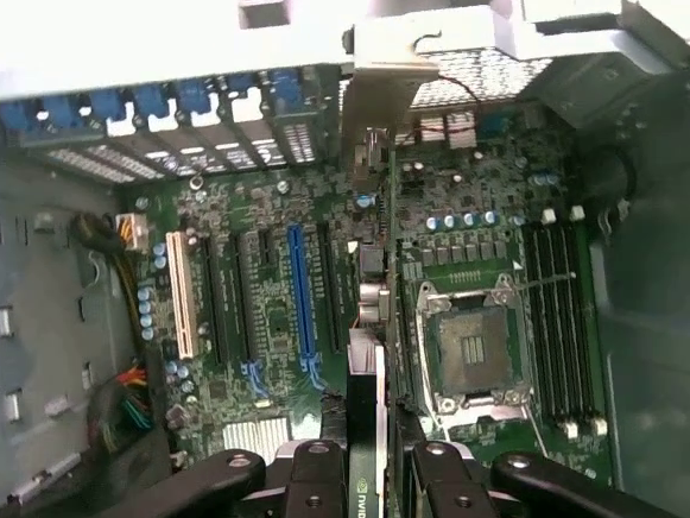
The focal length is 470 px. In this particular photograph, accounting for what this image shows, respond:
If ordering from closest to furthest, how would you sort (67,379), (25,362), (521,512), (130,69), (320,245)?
(521,512), (130,69), (25,362), (67,379), (320,245)

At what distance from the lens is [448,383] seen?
0.327 m

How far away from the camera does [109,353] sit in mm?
297

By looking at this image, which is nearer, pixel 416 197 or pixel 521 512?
pixel 521 512

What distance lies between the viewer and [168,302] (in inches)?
12.94

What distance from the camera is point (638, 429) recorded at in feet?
0.967

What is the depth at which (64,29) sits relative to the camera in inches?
13.69

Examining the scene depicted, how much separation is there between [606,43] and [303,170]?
0.646 ft

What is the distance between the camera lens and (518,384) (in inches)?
12.92

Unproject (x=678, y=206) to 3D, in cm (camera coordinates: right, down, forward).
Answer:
(17.0, -2.7, 23.6)

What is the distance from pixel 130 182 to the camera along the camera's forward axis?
0.322 m

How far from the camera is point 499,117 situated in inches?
12.70

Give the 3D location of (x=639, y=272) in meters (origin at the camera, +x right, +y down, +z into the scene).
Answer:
(0.177, 0.008, 0.278)

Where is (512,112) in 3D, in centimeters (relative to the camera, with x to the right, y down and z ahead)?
(11.4, -10.0, 31.9)

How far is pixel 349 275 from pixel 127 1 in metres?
0.264

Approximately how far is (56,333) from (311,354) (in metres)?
0.152

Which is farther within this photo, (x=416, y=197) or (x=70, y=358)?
(x=416, y=197)

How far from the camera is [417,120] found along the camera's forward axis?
31.0cm

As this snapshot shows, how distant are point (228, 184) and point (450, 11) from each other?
19.9 centimetres

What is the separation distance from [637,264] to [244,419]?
0.275 meters

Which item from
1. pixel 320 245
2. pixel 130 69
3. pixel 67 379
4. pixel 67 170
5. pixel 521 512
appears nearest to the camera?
pixel 521 512

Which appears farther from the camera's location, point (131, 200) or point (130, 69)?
point (131, 200)

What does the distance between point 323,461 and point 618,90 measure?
0.230 m
